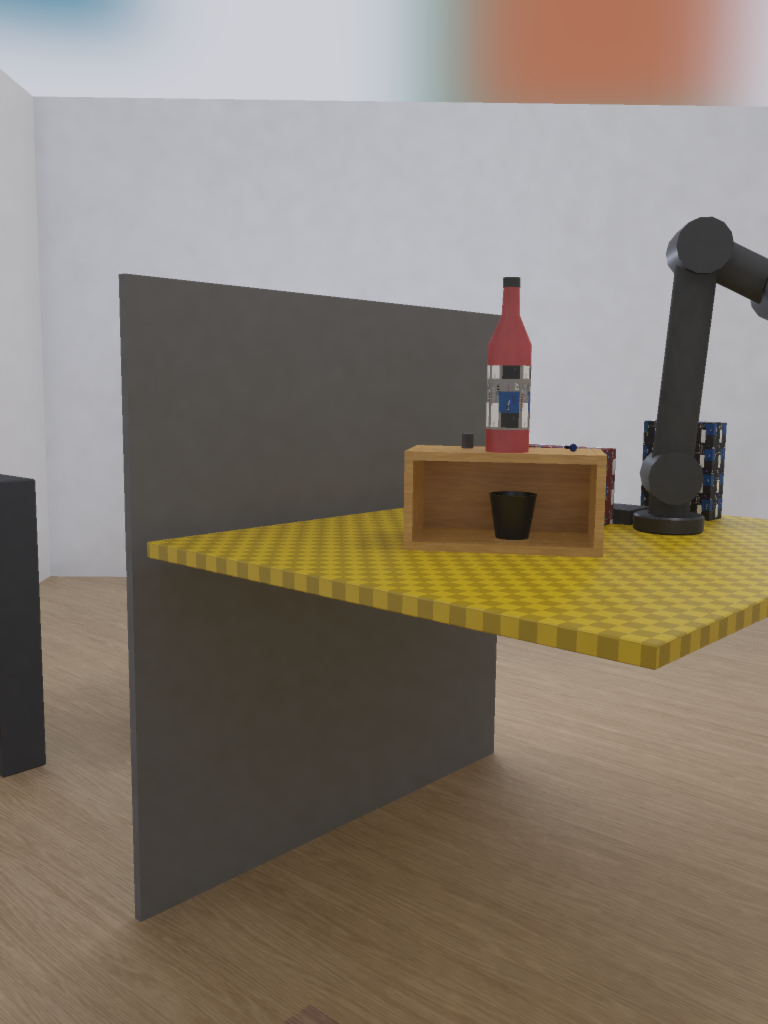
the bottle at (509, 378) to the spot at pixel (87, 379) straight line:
12.7ft
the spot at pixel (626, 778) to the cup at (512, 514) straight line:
4.0ft
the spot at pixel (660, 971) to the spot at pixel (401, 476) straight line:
3.9ft
